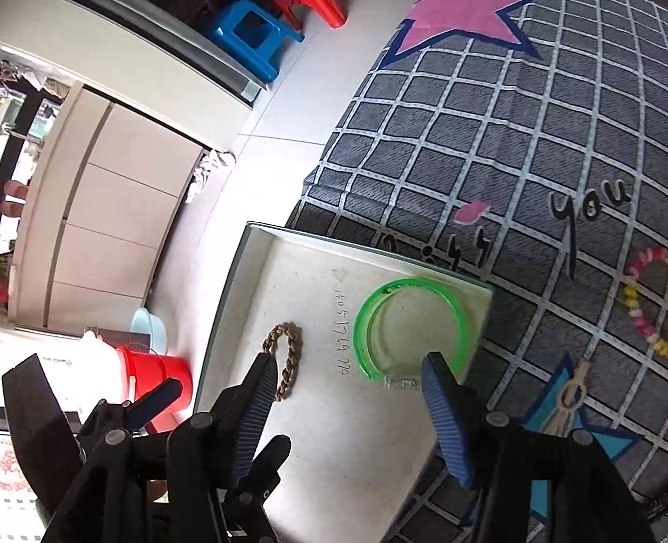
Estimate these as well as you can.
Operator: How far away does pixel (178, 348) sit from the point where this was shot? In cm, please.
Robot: 131.2
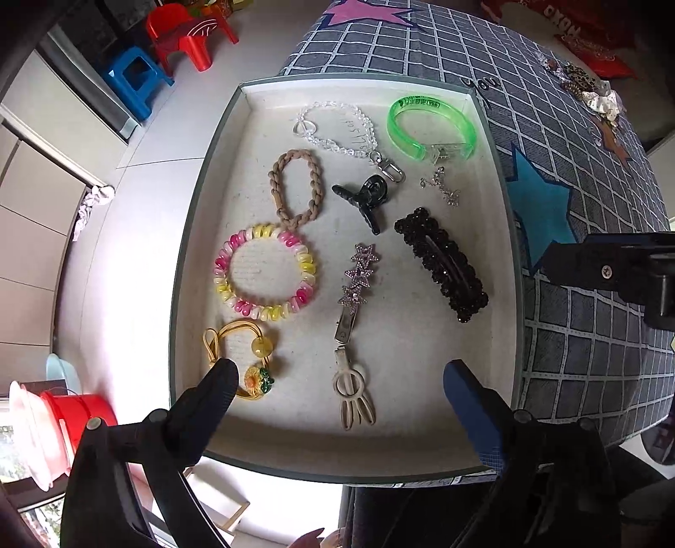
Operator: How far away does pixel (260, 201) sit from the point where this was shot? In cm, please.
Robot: 17.6
